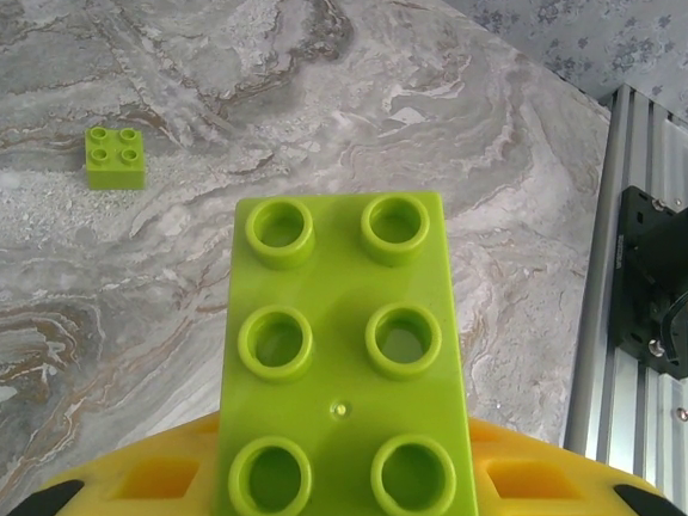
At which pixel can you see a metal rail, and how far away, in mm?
(591, 331), 371 mm

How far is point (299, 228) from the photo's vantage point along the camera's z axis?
0.071m

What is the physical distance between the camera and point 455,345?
63 mm

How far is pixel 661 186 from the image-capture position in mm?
515

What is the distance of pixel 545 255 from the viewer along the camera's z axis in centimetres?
39.4

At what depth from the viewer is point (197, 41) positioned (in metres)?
0.377

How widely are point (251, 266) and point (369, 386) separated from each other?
2.4cm

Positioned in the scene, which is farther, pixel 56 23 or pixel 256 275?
pixel 56 23

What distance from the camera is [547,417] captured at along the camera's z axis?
314 mm

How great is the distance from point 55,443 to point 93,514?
196 millimetres

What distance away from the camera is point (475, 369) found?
31.3 cm

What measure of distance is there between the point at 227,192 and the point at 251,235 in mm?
259

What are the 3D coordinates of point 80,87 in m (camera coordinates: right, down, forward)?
(-0.179, -0.116, 0.315)

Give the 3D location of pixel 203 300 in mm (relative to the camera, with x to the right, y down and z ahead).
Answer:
(-81, 25, 271)

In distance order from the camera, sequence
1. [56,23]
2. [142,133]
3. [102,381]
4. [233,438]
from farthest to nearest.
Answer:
[56,23] > [142,133] > [102,381] > [233,438]

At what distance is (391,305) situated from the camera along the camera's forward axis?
0.062 meters

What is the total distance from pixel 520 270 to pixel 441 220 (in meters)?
0.330

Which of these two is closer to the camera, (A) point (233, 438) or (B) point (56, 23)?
(A) point (233, 438)
